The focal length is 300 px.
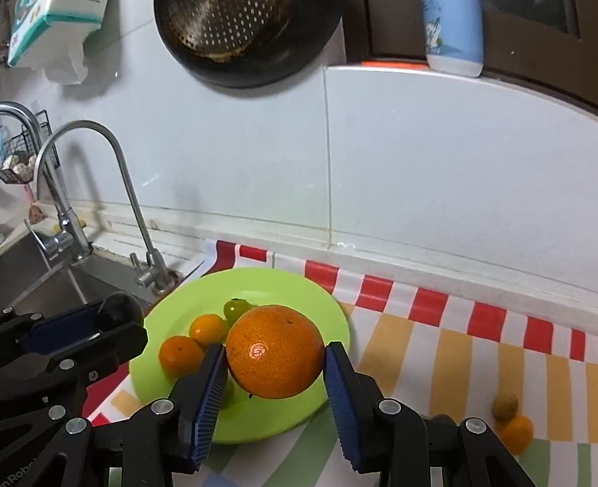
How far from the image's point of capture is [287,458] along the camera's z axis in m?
0.185

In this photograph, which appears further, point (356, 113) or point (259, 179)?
point (259, 179)

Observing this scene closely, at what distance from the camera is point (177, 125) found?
1.172 feet

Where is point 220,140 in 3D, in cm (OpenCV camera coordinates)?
(-9.4, -12.8, 34.5)

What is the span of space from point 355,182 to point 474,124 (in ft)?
0.455

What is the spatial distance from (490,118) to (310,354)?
25.4 cm

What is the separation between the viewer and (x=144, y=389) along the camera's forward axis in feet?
0.716

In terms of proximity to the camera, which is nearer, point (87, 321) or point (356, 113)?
point (87, 321)

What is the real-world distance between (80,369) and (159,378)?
0.546 feet

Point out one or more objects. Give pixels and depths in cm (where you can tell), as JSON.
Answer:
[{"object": "dark fruit", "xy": [441, 419]}, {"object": "yellowish fruit", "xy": [505, 405], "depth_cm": 18.0}, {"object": "large orange", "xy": [276, 351], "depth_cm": 10.1}, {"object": "striped mat", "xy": [490, 363], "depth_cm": 24.0}]

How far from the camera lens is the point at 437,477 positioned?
0.519 ft

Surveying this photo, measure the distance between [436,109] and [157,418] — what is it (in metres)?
0.291

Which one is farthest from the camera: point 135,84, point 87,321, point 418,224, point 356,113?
point 135,84

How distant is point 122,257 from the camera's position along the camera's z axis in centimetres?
46.2

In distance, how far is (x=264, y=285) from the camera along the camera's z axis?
343mm

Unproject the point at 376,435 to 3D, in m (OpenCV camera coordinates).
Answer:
(0.022, 0.051, 0.067)

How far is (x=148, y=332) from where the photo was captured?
280 mm

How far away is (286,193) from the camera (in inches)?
13.79
